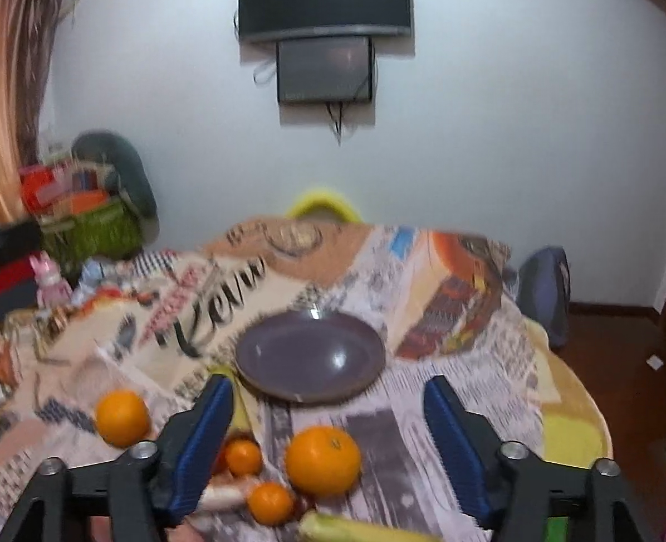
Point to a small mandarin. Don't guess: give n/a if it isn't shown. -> (x=270, y=503)
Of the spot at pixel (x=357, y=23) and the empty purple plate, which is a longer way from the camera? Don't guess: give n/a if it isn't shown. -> Looks like the spot at pixel (x=357, y=23).
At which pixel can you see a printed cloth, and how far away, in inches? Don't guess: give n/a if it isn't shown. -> (x=465, y=318), 20.4 inches
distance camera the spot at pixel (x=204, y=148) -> The camera is 58.1 inches from the spot at pixel (x=204, y=148).
